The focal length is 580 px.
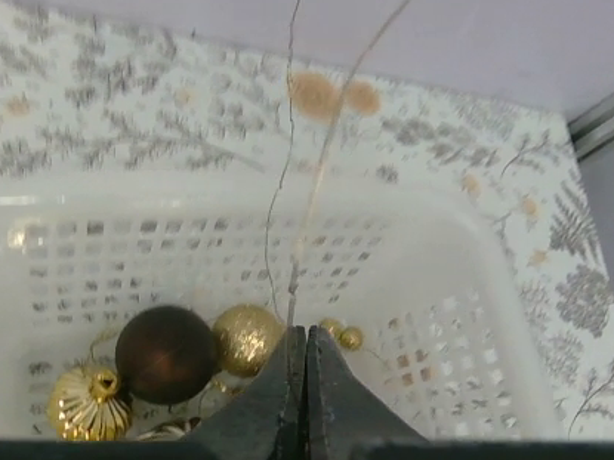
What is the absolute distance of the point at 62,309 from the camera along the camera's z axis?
26.6cm

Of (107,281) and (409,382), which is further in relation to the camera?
(409,382)

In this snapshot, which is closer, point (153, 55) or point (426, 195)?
point (426, 195)

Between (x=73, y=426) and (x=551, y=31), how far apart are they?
40.7 cm

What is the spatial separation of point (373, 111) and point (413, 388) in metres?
0.215

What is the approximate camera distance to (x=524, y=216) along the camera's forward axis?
0.460 metres

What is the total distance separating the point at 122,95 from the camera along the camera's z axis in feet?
1.184

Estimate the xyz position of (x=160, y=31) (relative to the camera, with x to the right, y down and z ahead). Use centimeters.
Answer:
(-9.7, -13.1, 39.2)

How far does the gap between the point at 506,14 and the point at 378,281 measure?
0.729 feet

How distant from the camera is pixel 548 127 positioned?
51.8 centimetres

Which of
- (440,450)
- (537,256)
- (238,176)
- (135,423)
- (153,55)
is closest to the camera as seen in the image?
(440,450)

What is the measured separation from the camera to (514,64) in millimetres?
461

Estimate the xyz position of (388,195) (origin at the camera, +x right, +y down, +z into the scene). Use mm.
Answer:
(38, -16, 273)

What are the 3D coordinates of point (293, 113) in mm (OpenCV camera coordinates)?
(-9, -81, 409)

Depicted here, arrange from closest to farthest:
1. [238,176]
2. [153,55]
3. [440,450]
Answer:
[440,450] < [238,176] < [153,55]

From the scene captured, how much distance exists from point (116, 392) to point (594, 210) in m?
0.453

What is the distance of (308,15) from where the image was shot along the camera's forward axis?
1.291ft

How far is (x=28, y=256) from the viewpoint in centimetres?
22.6

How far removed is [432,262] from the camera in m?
0.300

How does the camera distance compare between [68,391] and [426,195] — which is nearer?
[68,391]

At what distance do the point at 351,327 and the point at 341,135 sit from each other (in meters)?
0.147

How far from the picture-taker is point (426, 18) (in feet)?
1.336

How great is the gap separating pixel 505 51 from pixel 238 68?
20.2 centimetres
